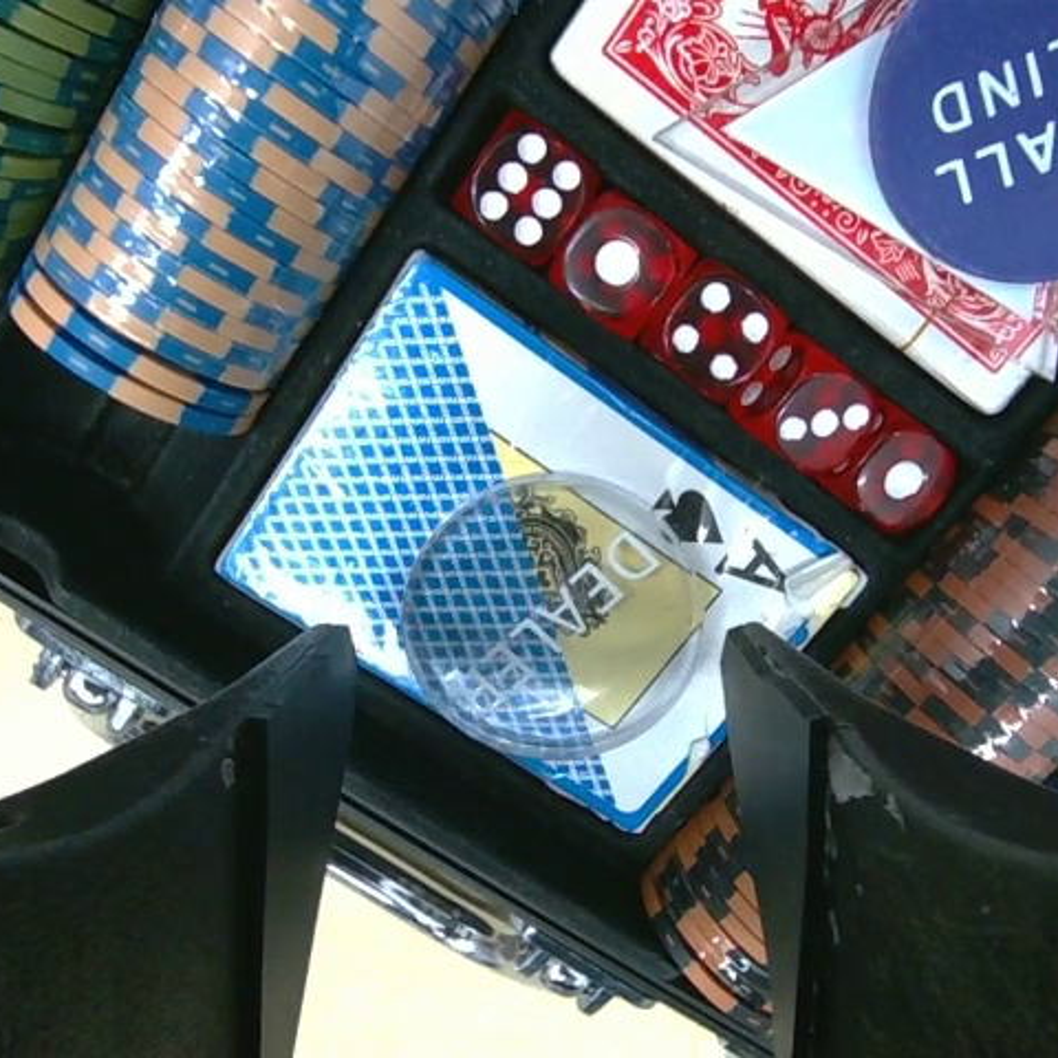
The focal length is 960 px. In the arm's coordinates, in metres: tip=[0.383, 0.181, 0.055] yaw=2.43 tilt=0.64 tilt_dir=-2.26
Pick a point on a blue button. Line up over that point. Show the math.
Blue button: pixel (1048, 98)
Where the gripper would land: (541, 614)
Gap right in the picture ≈ 0.071 m
Gap up in the picture ≈ 0.078 m
Picture right, in the arm's axes = (cos(yaw), sin(yaw)) = (cos(2.43), sin(2.43)) = (-0.757, 0.653)
Picture up, in the arm's axes = (-sin(yaw), cos(yaw)) = (-0.653, -0.757)
Move = gap right × picture right + gap up × picture up = 0.071 × (-0.757, 0.653) + 0.078 × (-0.653, -0.757) = (-0.105, -0.013) m
New position = tip + move = (0.383, 0.181) + (-0.105, -0.013) = (0.278, 0.168) m
Length of the move = √((-0.105)² + (-0.013)²) = 0.106 m
Lined up to begin with (within 0.02 m)? 0.106 ≥ 0.02, so no
